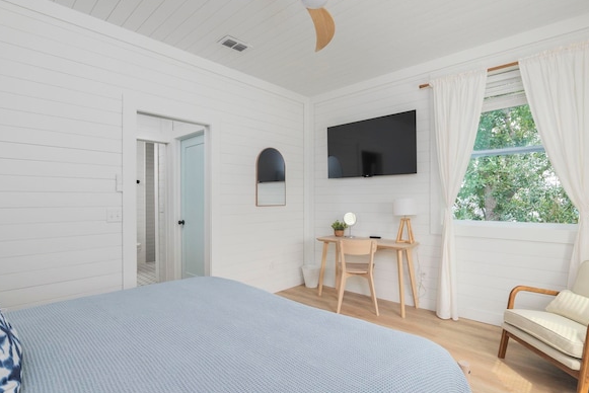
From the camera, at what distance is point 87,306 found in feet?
5.22

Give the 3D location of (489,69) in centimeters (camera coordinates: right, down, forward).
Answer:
(182, -119, 292)

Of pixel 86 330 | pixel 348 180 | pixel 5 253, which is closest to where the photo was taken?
pixel 86 330

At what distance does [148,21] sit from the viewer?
263 centimetres

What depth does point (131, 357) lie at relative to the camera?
3.52 feet

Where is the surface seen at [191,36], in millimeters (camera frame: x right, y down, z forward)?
(-948, -1463, 2874)

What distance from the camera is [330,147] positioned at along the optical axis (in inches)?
166

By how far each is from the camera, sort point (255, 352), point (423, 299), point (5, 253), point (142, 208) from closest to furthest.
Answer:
1. point (255, 352)
2. point (5, 253)
3. point (423, 299)
4. point (142, 208)

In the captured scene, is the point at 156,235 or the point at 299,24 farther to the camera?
the point at 156,235

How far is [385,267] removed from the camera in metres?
3.71

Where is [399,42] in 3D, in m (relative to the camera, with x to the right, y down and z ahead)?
(1.01, -1.47, 2.98)

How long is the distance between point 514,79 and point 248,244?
3.19 metres

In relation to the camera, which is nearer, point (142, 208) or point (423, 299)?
point (423, 299)

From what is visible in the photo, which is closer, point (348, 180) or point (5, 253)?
point (5, 253)

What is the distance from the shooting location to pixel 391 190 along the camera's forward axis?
12.1 ft

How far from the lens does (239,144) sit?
367cm

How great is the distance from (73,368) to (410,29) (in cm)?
321

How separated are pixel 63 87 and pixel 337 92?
3.02 m

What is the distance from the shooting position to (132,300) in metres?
1.68

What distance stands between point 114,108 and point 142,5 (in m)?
0.84

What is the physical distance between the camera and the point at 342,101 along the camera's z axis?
418 centimetres

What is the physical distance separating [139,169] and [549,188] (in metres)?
5.96

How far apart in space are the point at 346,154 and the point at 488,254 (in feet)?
6.36
